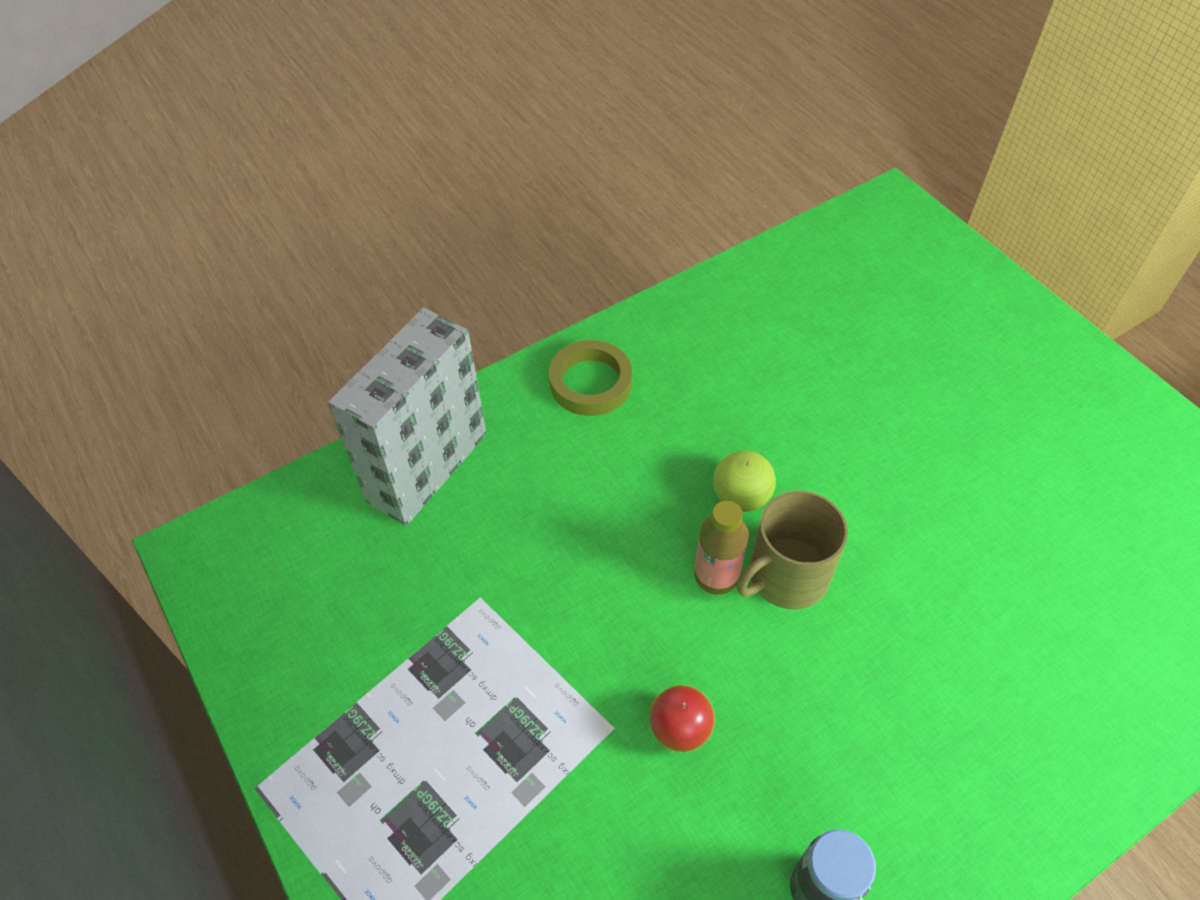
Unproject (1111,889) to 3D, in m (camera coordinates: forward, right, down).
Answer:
(1.630, 0.837, 0.719)

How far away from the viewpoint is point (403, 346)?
41.92 inches

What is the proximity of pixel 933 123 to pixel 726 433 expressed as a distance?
1927 mm

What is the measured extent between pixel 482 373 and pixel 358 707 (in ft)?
1.505

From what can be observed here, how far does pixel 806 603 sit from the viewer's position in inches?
42.86

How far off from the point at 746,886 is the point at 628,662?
0.813 ft

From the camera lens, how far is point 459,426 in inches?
45.85

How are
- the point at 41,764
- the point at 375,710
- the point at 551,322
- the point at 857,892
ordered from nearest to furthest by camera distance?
the point at 41,764
the point at 857,892
the point at 375,710
the point at 551,322

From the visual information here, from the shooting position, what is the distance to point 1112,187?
201.7 cm

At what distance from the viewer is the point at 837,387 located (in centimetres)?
127.6

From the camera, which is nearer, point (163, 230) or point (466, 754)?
point (466, 754)

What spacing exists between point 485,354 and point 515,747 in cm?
140.0

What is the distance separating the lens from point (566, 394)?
1.243 m

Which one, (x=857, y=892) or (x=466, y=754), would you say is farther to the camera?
(x=466, y=754)

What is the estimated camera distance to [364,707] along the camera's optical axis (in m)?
1.038

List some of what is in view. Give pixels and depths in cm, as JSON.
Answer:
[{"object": "mug", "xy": [798, 539], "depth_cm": 114.1}]

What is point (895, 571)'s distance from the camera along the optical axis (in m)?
1.124

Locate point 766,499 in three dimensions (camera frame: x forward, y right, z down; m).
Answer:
(1.137, 0.190, 0.056)
